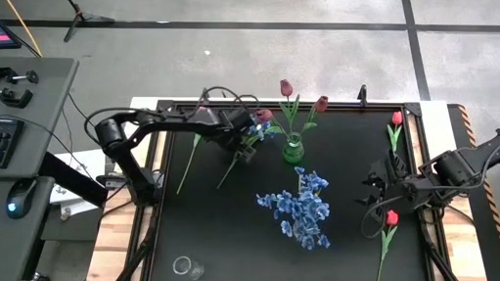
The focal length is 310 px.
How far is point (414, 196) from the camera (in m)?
0.58
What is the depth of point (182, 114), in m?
0.80
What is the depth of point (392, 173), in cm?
68.7
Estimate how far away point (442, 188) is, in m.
0.59
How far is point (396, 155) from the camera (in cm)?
75.4
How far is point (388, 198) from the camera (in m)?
0.71
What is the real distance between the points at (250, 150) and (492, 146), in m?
0.64
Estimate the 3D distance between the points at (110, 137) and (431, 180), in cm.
68.2
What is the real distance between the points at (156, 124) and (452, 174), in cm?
63.8
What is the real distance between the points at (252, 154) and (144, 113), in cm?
36.4
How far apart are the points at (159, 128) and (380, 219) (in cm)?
55.2
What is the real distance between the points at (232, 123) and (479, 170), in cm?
62.4
